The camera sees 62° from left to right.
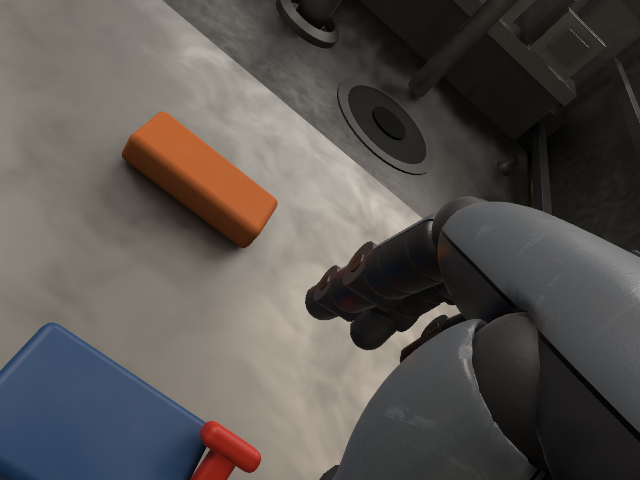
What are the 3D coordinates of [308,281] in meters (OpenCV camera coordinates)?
(-0.010, 0.035, 0.452)

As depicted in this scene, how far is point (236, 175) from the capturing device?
0.429m

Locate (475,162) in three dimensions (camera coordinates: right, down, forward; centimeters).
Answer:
(77.6, -38.7, 266.0)

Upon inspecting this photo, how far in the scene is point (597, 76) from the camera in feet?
10.065

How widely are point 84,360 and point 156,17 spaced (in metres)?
0.410

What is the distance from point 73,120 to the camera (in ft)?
1.308

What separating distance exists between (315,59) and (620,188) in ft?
4.642

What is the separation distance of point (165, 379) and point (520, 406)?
0.290 meters

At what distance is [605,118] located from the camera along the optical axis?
2.782 metres

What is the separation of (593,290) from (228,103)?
0.483m

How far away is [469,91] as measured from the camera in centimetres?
295.9

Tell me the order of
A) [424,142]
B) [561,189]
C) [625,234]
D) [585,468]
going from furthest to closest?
[561,189], [424,142], [625,234], [585,468]

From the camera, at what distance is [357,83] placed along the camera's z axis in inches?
92.33

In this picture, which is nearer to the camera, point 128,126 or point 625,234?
point 128,126

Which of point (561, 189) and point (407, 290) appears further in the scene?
point (561, 189)

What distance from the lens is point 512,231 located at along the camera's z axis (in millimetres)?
104

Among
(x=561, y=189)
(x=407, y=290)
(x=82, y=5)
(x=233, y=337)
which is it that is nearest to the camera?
(x=407, y=290)

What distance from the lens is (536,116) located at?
115.58 inches

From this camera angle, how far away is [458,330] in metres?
0.090

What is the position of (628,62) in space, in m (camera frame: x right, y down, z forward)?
(1.714, -0.986, 2.962)

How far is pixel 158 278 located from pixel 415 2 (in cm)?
277.3

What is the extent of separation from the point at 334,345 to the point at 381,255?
0.923 feet

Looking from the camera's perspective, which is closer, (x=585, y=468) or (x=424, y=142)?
(x=585, y=468)
